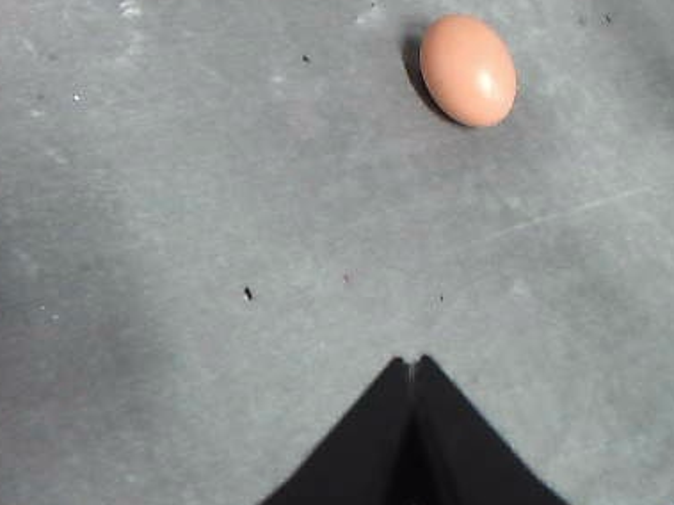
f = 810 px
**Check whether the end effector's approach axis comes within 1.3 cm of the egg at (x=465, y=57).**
no

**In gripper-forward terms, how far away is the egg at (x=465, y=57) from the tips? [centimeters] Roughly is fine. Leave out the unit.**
28

